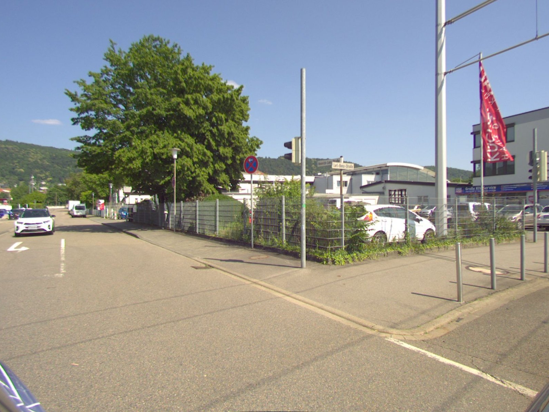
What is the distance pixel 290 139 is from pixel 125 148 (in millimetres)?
17767

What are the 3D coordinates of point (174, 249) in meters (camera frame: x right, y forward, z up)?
(-3.78, 12.91, -1.57)

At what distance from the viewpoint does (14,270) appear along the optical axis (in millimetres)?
8676

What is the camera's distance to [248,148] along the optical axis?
23989mm

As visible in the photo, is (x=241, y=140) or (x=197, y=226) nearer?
(x=197, y=226)

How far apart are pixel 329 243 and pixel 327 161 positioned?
2268 millimetres

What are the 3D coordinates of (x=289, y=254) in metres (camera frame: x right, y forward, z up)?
(0.40, 9.39, -1.30)

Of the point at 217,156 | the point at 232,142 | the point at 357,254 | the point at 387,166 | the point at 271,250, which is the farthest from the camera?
the point at 387,166

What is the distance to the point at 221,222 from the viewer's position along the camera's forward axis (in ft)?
51.2

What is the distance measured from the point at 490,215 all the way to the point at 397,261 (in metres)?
6.30

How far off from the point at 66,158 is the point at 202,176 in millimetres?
8459

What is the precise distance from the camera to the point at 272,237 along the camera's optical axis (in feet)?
37.0

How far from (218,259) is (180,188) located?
1107 centimetres

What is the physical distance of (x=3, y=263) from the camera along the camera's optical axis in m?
9.76

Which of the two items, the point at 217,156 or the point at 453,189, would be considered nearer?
the point at 217,156

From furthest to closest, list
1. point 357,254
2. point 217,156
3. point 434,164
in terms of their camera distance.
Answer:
1. point 217,156
2. point 434,164
3. point 357,254

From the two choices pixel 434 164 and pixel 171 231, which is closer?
pixel 434 164

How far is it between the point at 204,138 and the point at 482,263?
2003 centimetres

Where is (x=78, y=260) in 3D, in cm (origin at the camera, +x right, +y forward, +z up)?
(-572, 1003, -155)

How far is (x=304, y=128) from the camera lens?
7672 millimetres

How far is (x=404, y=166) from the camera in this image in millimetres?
76993

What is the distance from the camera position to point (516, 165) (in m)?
36.8

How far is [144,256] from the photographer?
11.0m
